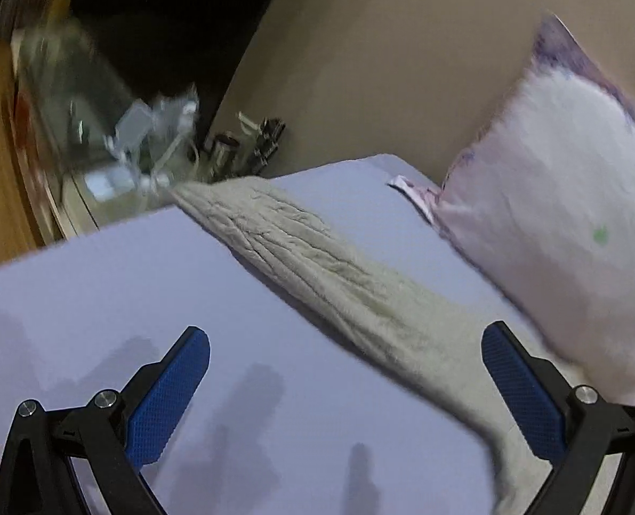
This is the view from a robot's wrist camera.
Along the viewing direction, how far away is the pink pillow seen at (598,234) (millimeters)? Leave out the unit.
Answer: 252
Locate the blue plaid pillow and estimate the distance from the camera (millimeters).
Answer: no blue plaid pillow in view
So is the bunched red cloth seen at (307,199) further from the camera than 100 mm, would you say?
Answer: bunched red cloth not found
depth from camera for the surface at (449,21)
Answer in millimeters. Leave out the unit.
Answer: 385
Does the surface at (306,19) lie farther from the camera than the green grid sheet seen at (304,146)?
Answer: not in frame
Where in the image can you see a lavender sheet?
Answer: (145,292)
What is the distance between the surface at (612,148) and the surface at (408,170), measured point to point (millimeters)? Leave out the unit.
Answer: 291
